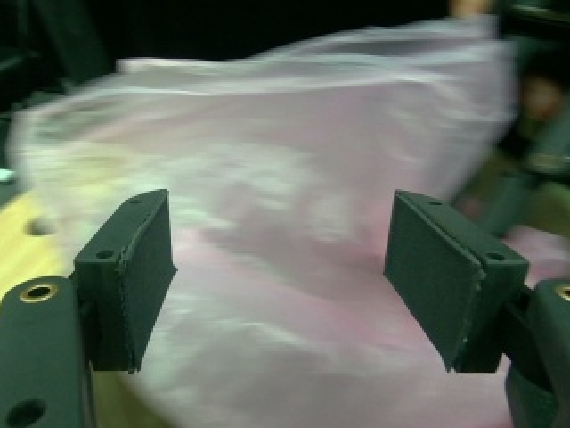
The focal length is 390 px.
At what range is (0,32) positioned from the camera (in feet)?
6.00

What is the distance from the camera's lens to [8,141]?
6.269 ft

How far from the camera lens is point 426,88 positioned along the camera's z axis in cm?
16.7

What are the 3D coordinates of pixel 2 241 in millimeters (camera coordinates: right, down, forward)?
(-348, 34, 444)

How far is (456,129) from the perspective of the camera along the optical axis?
0.558 feet

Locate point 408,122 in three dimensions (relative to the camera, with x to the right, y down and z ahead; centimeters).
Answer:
(5.3, -3.9, 17.2)

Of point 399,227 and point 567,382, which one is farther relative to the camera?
point 399,227

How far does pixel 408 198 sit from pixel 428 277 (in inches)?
0.85

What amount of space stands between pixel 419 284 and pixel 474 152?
10.0cm

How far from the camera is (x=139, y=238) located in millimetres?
79

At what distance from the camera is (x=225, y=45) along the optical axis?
1.21 metres

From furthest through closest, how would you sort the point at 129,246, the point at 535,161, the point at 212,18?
the point at 212,18 → the point at 535,161 → the point at 129,246

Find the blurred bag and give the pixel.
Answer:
[282,179]

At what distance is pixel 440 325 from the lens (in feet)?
0.29

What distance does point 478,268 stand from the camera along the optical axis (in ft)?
0.25

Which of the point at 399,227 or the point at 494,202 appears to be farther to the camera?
the point at 494,202

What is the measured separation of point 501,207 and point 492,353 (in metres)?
0.09

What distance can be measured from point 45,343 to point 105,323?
0.75 inches
